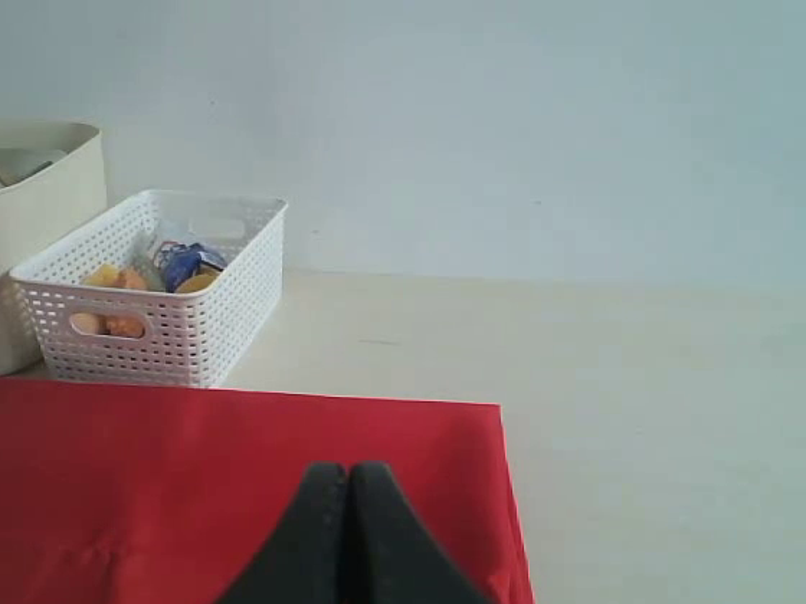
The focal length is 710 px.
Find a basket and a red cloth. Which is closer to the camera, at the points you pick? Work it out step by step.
Basket: pixel (199, 331), depth ≈ 48.2 cm
Red cloth: pixel (68, 521), depth ≈ 38.8 cm
Compare the depths: 38.8 < 48.2
Closer: red cloth
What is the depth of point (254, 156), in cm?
67.1
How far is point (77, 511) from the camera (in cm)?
39.5
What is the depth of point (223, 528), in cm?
38.5
